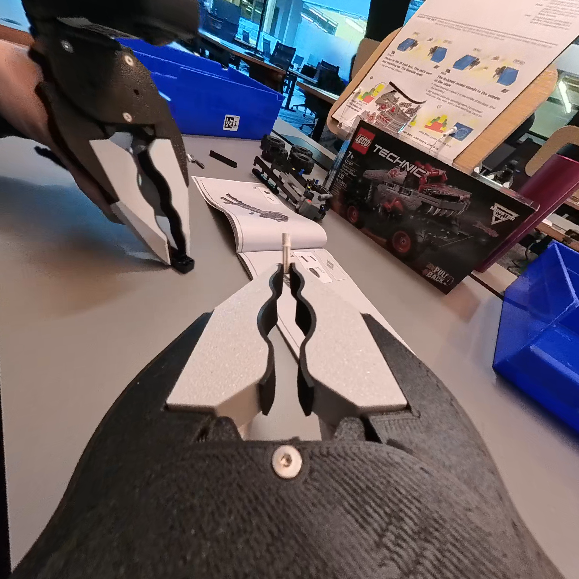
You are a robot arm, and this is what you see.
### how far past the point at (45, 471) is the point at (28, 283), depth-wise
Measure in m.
roughly 0.059 m

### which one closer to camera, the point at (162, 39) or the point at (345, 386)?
the point at (345, 386)

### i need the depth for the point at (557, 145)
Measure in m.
roughly 1.150 m

